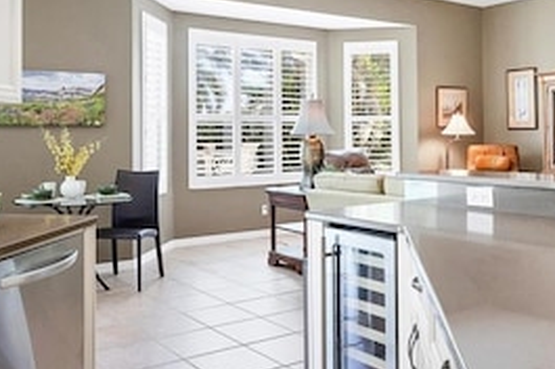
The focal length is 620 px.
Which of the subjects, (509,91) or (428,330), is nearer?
(428,330)

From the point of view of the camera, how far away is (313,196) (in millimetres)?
5192

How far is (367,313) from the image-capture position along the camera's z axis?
245 centimetres

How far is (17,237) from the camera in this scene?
205cm

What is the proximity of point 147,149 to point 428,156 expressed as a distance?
3.90 metres

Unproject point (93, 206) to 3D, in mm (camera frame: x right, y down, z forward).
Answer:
(-1467, 160, 4879)

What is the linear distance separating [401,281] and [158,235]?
3.37 meters

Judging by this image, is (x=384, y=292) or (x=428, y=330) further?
(x=384, y=292)

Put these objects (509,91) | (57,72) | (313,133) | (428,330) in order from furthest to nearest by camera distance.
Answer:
1. (509,91)
2. (313,133)
3. (57,72)
4. (428,330)

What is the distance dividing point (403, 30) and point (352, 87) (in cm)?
98

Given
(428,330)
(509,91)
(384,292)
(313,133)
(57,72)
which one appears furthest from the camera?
(509,91)

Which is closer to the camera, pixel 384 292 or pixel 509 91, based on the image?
pixel 384 292

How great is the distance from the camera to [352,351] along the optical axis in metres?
2.55

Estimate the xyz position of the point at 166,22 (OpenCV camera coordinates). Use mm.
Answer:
(-1208, -1765, 6504)

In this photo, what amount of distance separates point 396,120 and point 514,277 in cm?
679

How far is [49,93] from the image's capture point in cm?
509

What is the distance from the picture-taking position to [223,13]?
6.86 m

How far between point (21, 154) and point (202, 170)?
2284 millimetres

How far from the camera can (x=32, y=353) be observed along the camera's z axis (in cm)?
207

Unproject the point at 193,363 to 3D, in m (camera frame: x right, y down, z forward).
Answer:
(-0.46, 0.94, 3.41)

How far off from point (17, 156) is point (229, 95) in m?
2.79

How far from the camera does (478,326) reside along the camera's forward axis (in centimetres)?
121

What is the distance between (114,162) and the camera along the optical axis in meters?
5.53
